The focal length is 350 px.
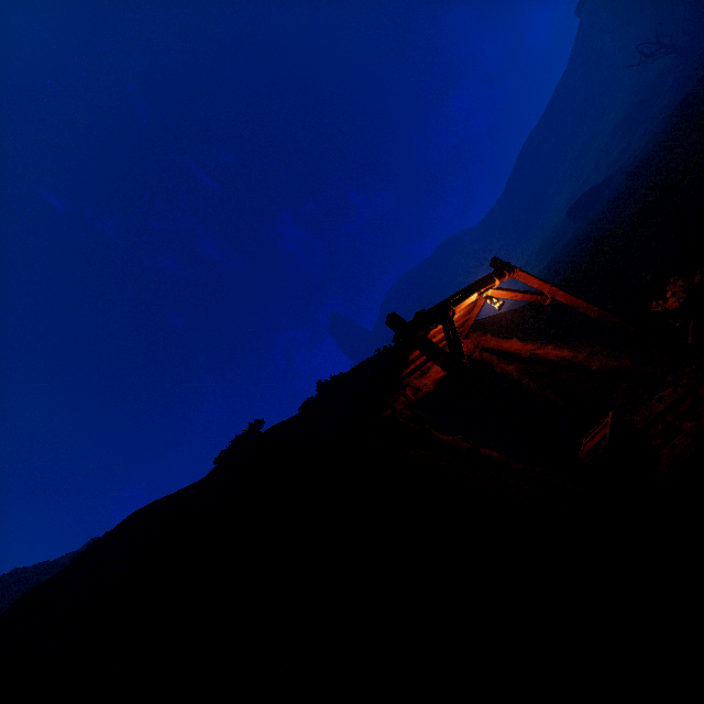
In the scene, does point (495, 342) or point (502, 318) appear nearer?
point (495, 342)

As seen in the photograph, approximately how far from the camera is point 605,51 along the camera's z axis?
213 ft

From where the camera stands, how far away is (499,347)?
33.2 feet

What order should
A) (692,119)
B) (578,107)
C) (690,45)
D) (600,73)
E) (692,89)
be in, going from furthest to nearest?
(578,107) → (600,73) → (690,45) → (692,89) → (692,119)

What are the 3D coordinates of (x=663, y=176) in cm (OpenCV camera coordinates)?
(1351, -760, 1525)

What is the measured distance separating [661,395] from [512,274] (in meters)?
4.08

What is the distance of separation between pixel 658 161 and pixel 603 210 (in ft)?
37.2

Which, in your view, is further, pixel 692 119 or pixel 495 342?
pixel 692 119

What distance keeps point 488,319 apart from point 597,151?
67.6 metres

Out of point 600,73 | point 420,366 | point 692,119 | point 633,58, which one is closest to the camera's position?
point 420,366

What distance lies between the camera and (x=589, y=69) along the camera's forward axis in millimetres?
71438

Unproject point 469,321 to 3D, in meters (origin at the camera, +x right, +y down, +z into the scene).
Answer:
(3.34, -0.86, 10.02)

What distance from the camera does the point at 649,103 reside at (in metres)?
48.4

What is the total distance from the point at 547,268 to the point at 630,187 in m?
13.9

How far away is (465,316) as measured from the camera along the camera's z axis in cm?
984

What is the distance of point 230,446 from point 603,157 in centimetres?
7168

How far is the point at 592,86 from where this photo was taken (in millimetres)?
71562

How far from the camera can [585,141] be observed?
7044 centimetres

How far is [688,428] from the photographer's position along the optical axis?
16.0 feet

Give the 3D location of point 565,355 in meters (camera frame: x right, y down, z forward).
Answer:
(5.50, 0.10, 9.05)

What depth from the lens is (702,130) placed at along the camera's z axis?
629 inches

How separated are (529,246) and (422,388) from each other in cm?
8235

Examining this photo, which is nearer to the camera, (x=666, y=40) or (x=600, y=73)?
(x=666, y=40)
